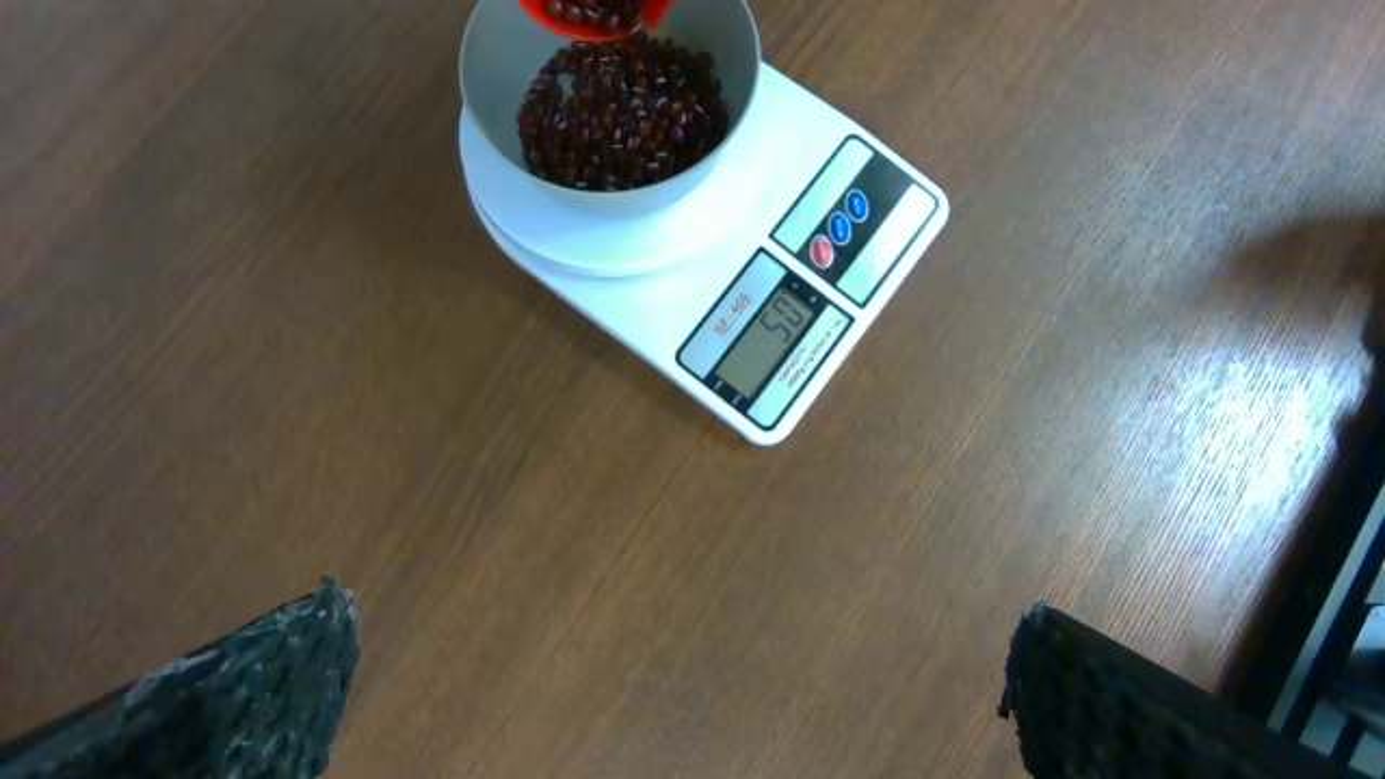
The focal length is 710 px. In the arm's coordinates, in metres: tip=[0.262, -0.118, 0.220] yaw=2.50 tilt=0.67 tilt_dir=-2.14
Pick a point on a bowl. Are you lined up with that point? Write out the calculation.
Bowl: pixel (507, 44)
Where the gripper would land if lowered straight down: (716, 574)
Gap right in the image ≈ -0.091 m
Gap up in the image ≈ 0.223 m
Image right, in the arm's axes = (cos(yaw), sin(yaw)) = (cos(2.50), sin(2.50)) = (-0.801, 0.598)
Image up, in the arm's axes = (-sin(yaw), cos(yaw)) = (-0.598, -0.801)
Move = gap right · image right + gap up · image up = -0.091 · (-0.801, 0.598) + 0.223 · (-0.598, -0.801) = (-0.060, -0.233) m
Target = tip + move = (0.262, -0.118) + (-0.060, -0.233) = (0.202, -0.351) m
Length of the move = √((-0.060)² + (-0.233)²) = 0.241 m
Lined up (within 0.02 m)? 0.241 ≥ 0.02, so no
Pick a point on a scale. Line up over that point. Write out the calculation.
Scale: pixel (739, 282)
Where the gripper would land if lowered straight down: (716, 574)
Gap right in the image ≈ 0.009 m
Gap up in the image ≈ 0.132 m
Image right, in the arm's axes = (cos(yaw), sin(yaw)) = (cos(2.50), sin(2.50)) = (-0.801, 0.598)
Image up, in the arm's axes = (-sin(yaw), cos(yaw)) = (-0.598, -0.801)
Move = gap right · image right + gap up · image up = 0.009 · (-0.801, 0.598) + 0.132 · (-0.598, -0.801) = (-0.086, -0.100) m
Target = tip + move = (0.262, -0.118) + (-0.086, -0.100) = (0.176, -0.218) m
Length of the move = √((-0.086)² + (-0.100)²) = 0.132 m
Lined up to begin with (within 0.02 m)? 0.132 ≥ 0.02, so no
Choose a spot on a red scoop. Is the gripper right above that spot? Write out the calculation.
Red scoop: pixel (589, 33)
Where the gripper would land if lowered straight down: (716, 574)
Gap right in the image ≈ -0.043 m
Gap up in the image ≈ 0.183 m
Image right, in the arm's axes = (cos(yaw), sin(yaw)) = (cos(2.50), sin(2.50)) = (-0.801, 0.598)
Image up, in the arm's axes = (-sin(yaw), cos(yaw)) = (-0.598, -0.801)
Move = gap right · image right + gap up · image up = -0.043 · (-0.801, 0.598) + 0.183 · (-0.598, -0.801) = (-0.075, -0.172) m
Target = tip + move = (0.262, -0.118) + (-0.075, -0.172) = (0.187, -0.290) m
Length of the move = √((-0.075)² + (-0.172)²) = 0.188 m
Lined up (within 0.02 m)? 0.188 ≥ 0.02, so no
